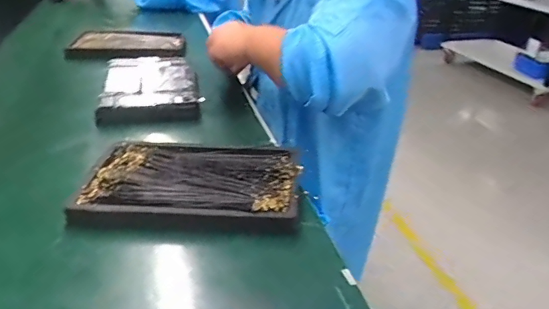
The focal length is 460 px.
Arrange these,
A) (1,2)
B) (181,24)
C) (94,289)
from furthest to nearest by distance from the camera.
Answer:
(1,2) → (181,24) → (94,289)

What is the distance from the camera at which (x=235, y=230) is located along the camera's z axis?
0.467 meters

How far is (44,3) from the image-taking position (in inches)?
57.95

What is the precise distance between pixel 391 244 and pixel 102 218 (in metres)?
1.423

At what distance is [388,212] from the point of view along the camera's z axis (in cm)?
169.2

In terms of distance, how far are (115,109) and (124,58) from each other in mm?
243

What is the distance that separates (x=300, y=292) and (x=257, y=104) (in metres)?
0.433

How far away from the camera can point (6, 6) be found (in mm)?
2256

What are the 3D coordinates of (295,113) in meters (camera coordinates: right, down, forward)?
(0.032, -0.063, 0.704)

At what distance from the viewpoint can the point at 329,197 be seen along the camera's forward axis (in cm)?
78.9

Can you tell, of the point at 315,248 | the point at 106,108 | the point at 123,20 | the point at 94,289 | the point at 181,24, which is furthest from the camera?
the point at 123,20

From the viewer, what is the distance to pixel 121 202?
1.628 ft

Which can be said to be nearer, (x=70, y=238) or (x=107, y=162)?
(x=70, y=238)

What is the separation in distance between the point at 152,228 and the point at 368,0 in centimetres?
39.3

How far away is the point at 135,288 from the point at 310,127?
15.13 inches

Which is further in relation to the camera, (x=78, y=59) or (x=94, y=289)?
(x=78, y=59)

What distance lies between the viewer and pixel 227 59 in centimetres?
68.1

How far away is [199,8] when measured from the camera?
136.6 centimetres

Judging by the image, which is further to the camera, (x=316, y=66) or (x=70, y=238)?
(x=316, y=66)

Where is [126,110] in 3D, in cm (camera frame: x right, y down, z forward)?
(-22.5, -6.6, 70.1)

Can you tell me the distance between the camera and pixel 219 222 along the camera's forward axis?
0.474 metres

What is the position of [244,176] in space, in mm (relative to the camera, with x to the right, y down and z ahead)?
(-36, 26, 544)

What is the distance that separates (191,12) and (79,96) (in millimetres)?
634
